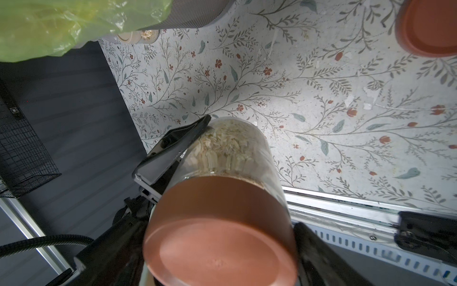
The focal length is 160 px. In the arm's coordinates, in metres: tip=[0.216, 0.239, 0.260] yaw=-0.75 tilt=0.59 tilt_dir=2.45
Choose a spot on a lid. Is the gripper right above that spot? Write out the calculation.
Lid: pixel (219, 234)
Spot straight below the gripper: (222, 231)
Error right in the image ≈ 0.008 m
Error up in the image ≈ 0.022 m
Image right, in the arm's axes = (cos(yaw), sin(yaw)) = (cos(-0.75), sin(-0.75)) = (0.732, -0.682)
Image up, in the arm's axes = (-sin(yaw), cos(yaw)) = (0.682, 0.732)
Move = error right × image right + error up × image up = 0.008 × (0.732, -0.682) + 0.022 × (0.682, 0.732) = (0.021, 0.011) m
Target = tip + move = (0.216, 0.239) + (0.021, 0.011) = (0.237, 0.250) m
Length of the move = √(0.021² + 0.011²) = 0.024 m
Lined up (within 0.02 m)? 0.024 ≥ 0.02, so no
